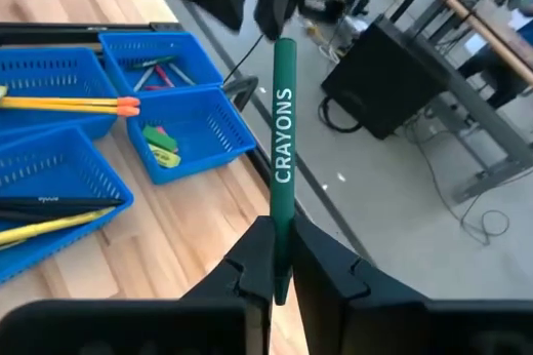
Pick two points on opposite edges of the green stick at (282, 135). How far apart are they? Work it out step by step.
Actual size ≈ 8.7 cm
Edge pixels: (281, 304), (283, 38)
Size in pixels = √((283 - 281)² + (304 - 38)²) = 266 px
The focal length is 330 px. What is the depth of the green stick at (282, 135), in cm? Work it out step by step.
Depth = focal length · actual size / size in pixels = 330 · 8.7 / 266 = 10.8 cm
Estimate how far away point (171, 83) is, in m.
0.52
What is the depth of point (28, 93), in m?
0.41
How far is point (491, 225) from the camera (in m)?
2.47
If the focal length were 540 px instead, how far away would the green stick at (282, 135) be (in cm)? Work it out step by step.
Depth = focal length · actual size / size in pixels = 540 · 8.7 / 266 = 17.7 cm
